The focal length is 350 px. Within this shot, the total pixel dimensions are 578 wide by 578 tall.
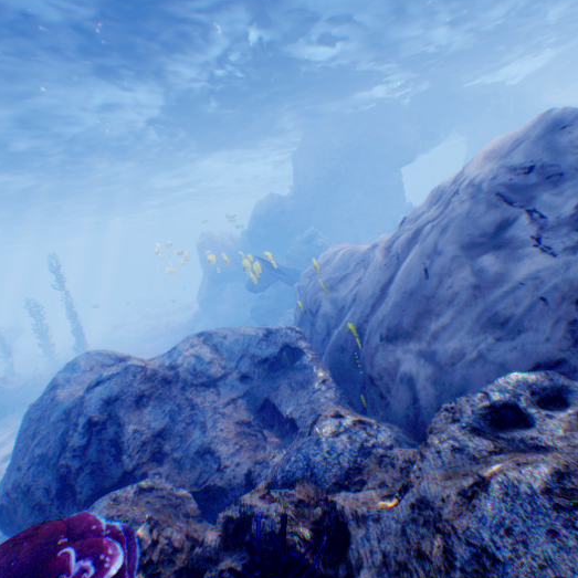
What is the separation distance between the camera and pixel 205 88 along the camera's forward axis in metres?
16.3

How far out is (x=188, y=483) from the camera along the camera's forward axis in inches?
166

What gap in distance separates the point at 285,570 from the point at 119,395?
3699 millimetres

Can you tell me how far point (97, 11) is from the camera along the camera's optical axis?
9.82 m

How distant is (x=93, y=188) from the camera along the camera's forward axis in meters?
28.7

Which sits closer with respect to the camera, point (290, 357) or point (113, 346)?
point (290, 357)

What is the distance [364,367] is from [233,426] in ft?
6.52

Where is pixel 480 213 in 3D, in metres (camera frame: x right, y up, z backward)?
(2.19, 0.88, -4.10)

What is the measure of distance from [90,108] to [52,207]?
2069 cm

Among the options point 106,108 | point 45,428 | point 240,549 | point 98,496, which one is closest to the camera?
point 240,549

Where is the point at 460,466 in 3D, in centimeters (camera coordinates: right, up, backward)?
(97, -100, -209)

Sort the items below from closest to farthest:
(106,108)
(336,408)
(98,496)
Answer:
(336,408), (98,496), (106,108)

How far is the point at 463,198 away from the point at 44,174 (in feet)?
86.1

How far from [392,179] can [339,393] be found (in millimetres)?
25124

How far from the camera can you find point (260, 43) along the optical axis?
13.7 metres

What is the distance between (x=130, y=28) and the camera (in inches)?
428

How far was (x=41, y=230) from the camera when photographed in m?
41.5

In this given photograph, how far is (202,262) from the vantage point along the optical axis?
26444 millimetres

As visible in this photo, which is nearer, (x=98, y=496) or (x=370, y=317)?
(x=98, y=496)

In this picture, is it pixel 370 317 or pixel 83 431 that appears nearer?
pixel 83 431

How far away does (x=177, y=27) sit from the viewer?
11.4 m

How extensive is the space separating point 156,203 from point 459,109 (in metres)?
33.9

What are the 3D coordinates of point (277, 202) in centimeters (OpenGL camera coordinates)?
(-83, 629, -2531)
